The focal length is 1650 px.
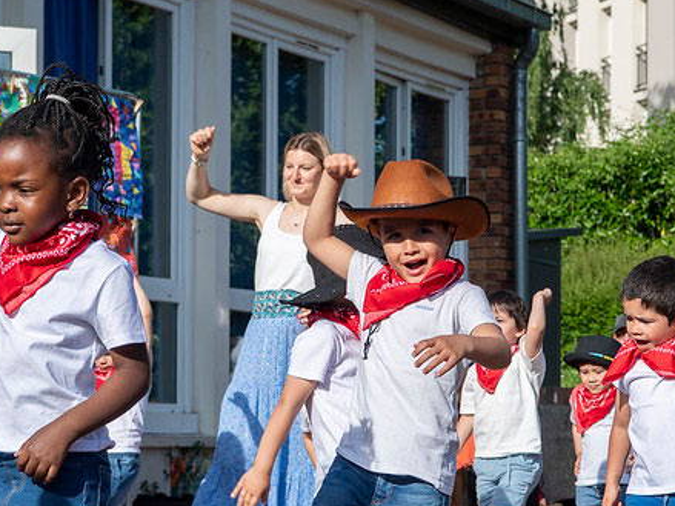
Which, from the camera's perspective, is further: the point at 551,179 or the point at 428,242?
the point at 551,179

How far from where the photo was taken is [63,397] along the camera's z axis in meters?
4.06

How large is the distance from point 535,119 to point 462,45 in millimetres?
20188

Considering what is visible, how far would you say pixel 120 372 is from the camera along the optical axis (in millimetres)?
3984

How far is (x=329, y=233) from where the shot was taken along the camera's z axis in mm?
5444

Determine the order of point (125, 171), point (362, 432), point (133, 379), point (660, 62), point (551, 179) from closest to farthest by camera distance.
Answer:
point (133, 379), point (362, 432), point (125, 171), point (551, 179), point (660, 62)

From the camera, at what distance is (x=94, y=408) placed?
152 inches

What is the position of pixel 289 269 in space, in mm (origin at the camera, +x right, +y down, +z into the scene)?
(-226, 80, 7805)

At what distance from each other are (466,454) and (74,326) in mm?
6334

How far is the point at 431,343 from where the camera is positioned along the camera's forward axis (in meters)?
4.48

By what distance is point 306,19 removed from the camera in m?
13.5

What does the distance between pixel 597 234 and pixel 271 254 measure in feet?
93.9

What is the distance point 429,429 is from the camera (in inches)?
203

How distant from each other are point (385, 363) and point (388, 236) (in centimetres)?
42

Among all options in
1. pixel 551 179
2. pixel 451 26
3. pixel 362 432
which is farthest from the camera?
pixel 551 179

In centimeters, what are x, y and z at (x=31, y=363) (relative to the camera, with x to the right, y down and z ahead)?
(-75, 27, 404)

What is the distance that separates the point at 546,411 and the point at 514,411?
407 centimetres

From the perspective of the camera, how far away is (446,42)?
15574mm

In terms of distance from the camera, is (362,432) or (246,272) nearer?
(362,432)

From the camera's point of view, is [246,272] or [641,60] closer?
[246,272]

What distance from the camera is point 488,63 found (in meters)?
16.2

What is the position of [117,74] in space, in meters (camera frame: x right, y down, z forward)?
(-1.57, -1.27, 11.75)

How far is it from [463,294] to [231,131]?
7.72 m
